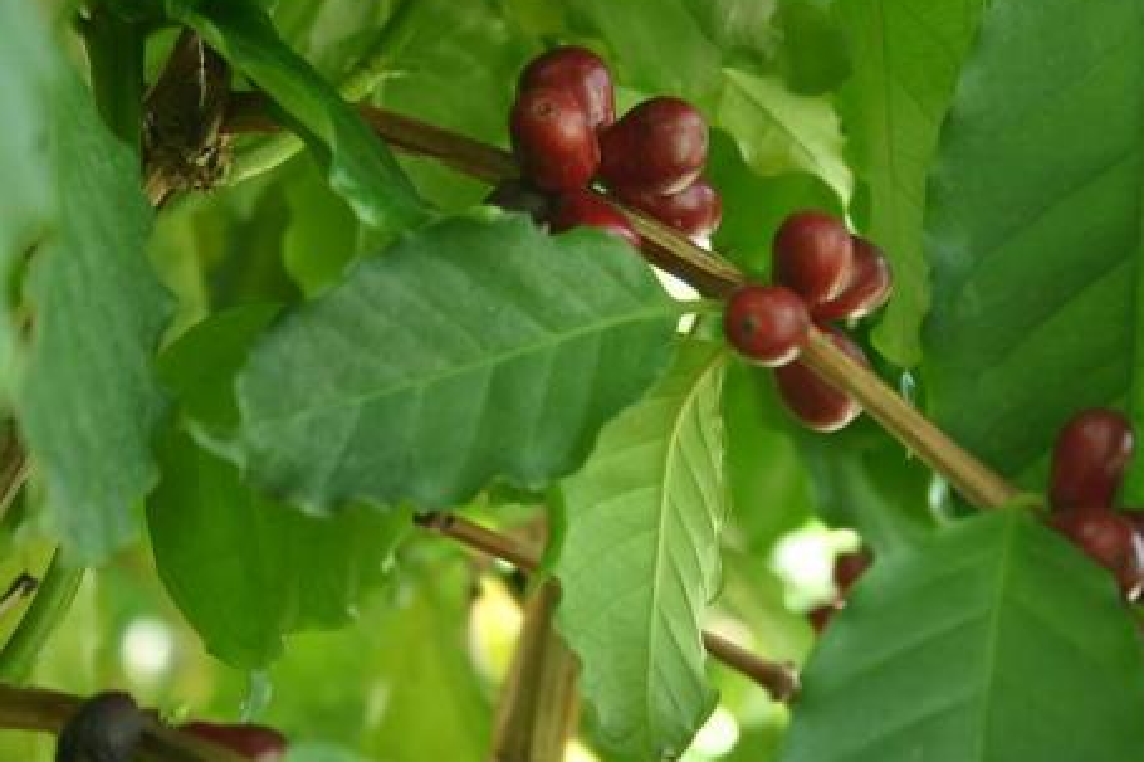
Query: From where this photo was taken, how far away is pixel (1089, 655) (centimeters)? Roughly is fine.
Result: 41 cm
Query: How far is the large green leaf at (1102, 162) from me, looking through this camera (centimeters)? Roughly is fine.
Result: 45 cm
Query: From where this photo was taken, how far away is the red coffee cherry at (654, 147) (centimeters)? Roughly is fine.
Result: 46 cm
